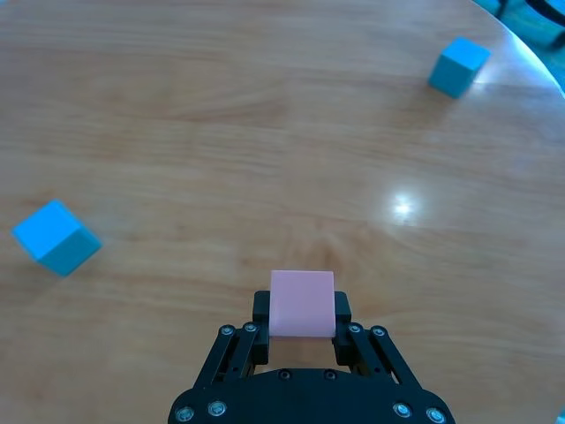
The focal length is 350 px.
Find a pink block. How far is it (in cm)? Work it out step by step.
Location: (303, 302)
Opposite edges: (302, 271), (302, 336)
Span in the image = 336 − 271 = 65 px
Physical span ≈ 3.0 cm
Distance from the camera = focal length × physical span / span in the image = 350 × 3.0 / 65 = 16.2 cm
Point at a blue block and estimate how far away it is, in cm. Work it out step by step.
Location: (54, 238)
Opposite edges: (35, 213), (79, 265)
Span in the image = √((79 − 35)² + (265 − 213)²) = 68 px
Physical span ≈ 4.2 cm
Distance from the camera = focal length × physical span / span in the image = 350 × 4.2 / 68 = 21.6 cm
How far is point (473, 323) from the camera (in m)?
0.210
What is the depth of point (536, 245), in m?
0.234
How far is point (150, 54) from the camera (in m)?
0.330
